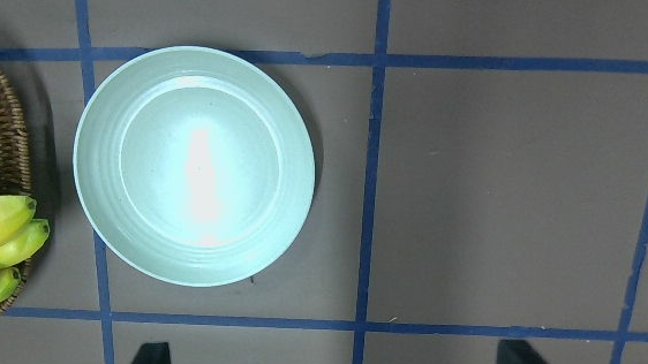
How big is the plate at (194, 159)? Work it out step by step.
True size ≈ 19.6 cm
Edges: (74, 166), (314, 166)
Apparent size = 314 - 74 = 240 px
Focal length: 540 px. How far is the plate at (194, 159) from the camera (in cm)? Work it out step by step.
Distance from the camera = focal length * true size / apparent size = 540 * 19.6 / 240 = 44.1 cm
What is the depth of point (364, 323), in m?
0.500
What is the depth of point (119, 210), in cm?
46.2
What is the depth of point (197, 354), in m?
0.516
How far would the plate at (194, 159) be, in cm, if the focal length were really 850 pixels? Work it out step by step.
Distance from the camera = focal length * true size / apparent size = 850 * 19.6 / 240 = 69.4 cm
